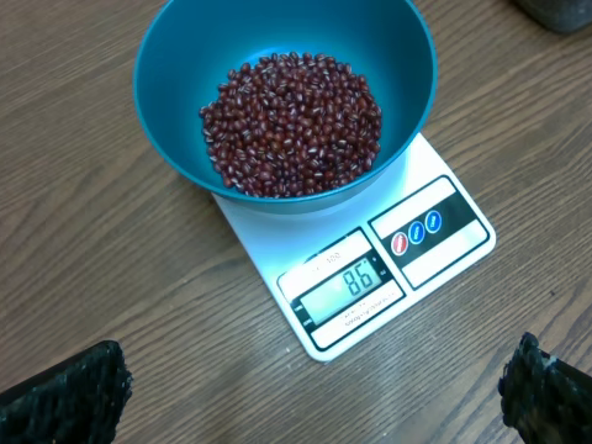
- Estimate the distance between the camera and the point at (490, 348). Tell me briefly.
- Somewhere near 10.1 in.
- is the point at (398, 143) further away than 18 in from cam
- No
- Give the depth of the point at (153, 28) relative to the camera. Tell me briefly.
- Approximately 9.3 in.
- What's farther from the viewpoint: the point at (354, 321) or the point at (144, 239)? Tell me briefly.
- Farther: the point at (144, 239)
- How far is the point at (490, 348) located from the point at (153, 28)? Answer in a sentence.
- It comes to 11.4 in.
